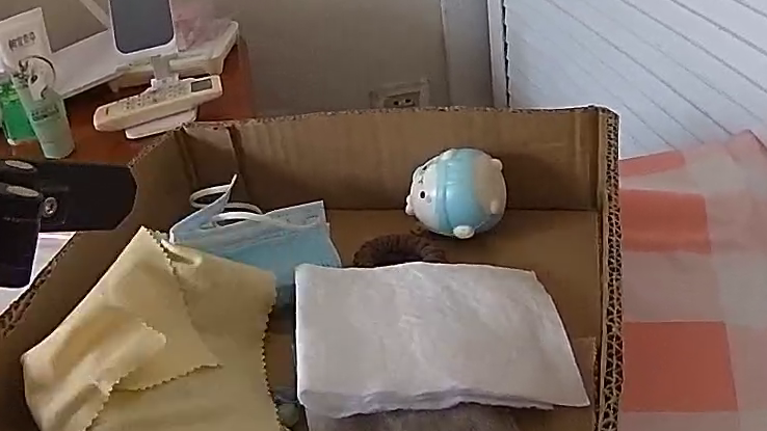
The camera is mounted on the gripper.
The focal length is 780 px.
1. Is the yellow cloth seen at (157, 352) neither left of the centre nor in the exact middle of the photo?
no
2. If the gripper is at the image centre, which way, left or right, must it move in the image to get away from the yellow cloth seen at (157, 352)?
right
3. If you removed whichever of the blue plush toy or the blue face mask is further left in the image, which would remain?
the blue plush toy
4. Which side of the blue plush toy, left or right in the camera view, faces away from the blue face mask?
right
